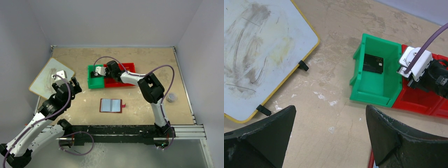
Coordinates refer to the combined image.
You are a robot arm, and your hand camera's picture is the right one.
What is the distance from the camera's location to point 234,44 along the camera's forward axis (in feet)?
0.897

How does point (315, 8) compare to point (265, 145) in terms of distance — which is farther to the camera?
point (315, 8)

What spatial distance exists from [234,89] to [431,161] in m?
0.336

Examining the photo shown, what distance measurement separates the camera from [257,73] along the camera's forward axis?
0.304m

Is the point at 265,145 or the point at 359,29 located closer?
the point at 265,145

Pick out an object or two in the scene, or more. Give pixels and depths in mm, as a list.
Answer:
- green bin (376, 96): 358 mm
- black card (373, 63): 437 mm
- large white board (255, 45): 298 mm

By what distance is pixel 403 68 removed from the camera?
0.285 metres

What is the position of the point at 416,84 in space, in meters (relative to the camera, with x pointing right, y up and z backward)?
(0.184, 0.002, -0.317)

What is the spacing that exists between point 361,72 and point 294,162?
0.862 ft

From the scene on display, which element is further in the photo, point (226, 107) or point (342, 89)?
point (342, 89)

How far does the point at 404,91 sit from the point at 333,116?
0.634ft

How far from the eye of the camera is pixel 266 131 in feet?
0.278

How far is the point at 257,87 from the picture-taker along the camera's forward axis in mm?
304

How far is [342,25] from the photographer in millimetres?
471

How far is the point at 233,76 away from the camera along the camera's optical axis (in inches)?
10.83

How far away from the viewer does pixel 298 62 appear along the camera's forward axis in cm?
36.4

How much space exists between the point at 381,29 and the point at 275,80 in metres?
0.409

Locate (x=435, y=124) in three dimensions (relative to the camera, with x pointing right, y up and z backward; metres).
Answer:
(0.305, -0.123, -0.417)
